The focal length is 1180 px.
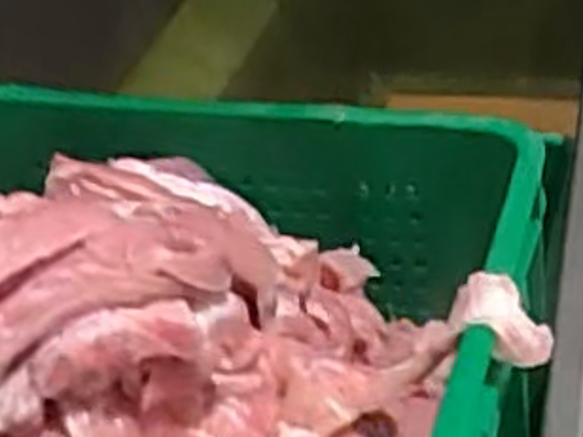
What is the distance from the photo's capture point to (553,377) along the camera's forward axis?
2.513ft

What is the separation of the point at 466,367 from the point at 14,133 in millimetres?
406

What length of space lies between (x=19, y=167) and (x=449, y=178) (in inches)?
11.85

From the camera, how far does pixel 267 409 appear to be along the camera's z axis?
0.632 m

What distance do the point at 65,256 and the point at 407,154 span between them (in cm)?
29.4

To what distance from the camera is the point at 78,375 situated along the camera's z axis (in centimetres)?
55.8

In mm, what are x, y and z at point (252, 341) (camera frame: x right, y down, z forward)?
(-20, 66, 640)

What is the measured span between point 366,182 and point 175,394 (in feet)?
0.933

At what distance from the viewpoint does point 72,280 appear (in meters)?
0.580

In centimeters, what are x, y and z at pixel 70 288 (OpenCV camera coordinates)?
(-10.1, 3.3, 58.0)

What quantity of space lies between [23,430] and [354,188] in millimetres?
330

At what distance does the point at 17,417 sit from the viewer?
56.2 cm

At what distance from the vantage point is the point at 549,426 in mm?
736

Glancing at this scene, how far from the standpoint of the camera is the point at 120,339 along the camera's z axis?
0.557m

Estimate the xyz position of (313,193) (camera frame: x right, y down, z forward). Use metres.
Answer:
(0.016, -0.017, 0.837)

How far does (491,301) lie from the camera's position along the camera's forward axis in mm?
597

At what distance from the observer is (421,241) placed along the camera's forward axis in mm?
844

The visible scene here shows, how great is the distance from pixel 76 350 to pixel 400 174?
1.074ft
